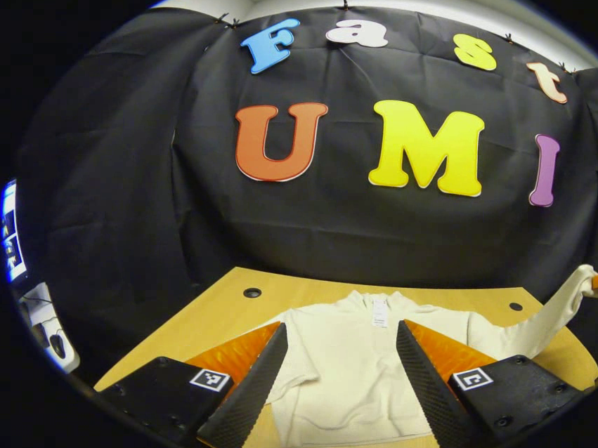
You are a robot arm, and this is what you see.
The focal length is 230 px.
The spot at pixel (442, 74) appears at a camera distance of 18 in.
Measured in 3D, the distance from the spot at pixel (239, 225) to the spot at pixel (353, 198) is 15 in.
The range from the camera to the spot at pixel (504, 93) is 15 in.
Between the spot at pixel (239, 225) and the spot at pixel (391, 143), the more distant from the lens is the spot at pixel (239, 225).
